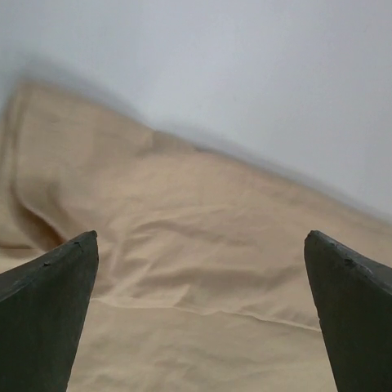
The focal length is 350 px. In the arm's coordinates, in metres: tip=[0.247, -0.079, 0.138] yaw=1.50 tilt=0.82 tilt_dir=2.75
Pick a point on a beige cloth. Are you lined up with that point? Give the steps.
Beige cloth: at (182, 197)
Spot straight below the gripper: (147, 204)
Gap right in the picture ≈ 0.029 m
Gap up in the picture ≈ 0.004 m
Picture right, in the arm's axes = (cos(yaw), sin(yaw)) = (cos(1.50), sin(1.50)) = (0.071, 0.997)
Picture up, in the arm's axes = (-sin(yaw), cos(yaw)) = (-0.997, 0.071)
Move = gap right * picture right + gap up * picture up = 0.029 * (0.071, 0.997) + 0.004 * (-0.997, 0.071) = (-0.002, 0.029) m
Target = tip + move = (0.247, -0.079) + (-0.002, 0.029) = (0.245, -0.050) m
Distance to move = sqrt((-0.002)^2 + 0.029^2) = 0.029 m
Lined up (within 0.02 m)? 0.029 >= 0.02, so no
